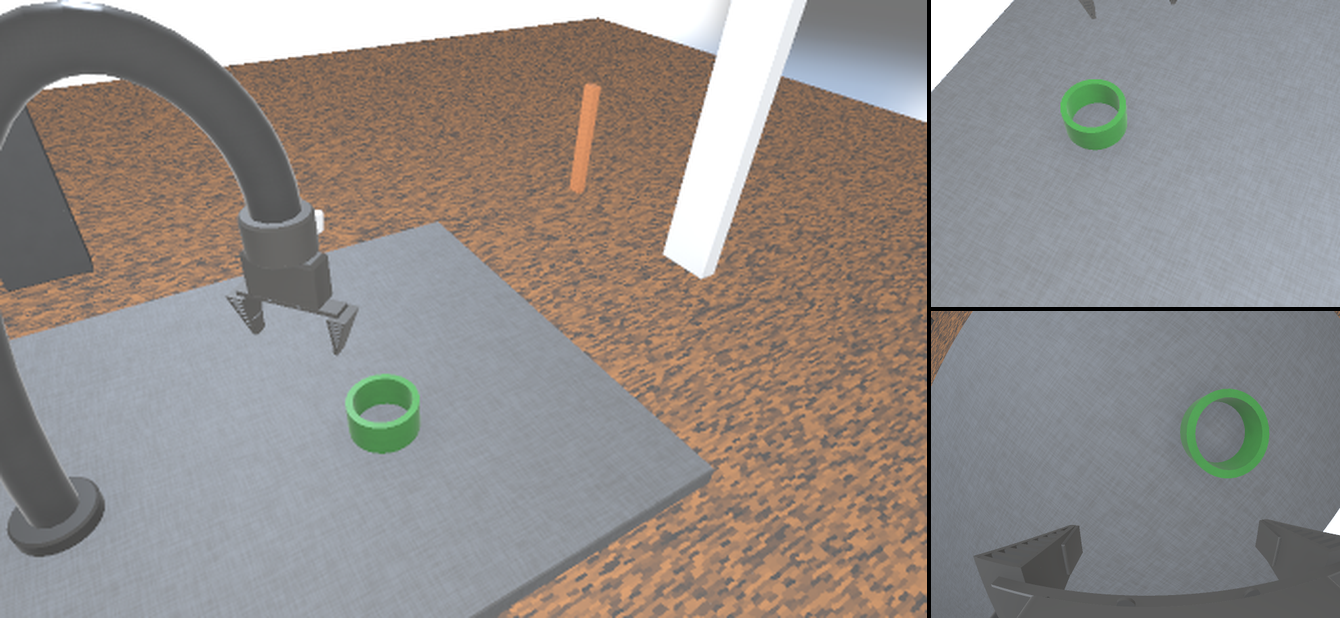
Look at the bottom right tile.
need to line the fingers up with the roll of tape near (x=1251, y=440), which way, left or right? Right
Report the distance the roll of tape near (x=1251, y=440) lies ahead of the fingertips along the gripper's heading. 14.5 cm
